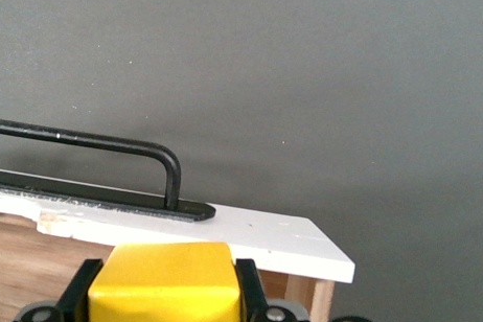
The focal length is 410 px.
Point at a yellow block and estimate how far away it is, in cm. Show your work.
Pixel: (164, 300)
Endpoints: (89, 317), (239, 317)
Size in pixels = 239 - 89 = 150 px
Real size ≈ 4.7 cm
Depth = focal length × real size / size in pixels = 410 × 4.7 / 150 = 12.8 cm
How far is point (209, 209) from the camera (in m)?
0.210
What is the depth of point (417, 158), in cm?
35.7
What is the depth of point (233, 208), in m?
0.244
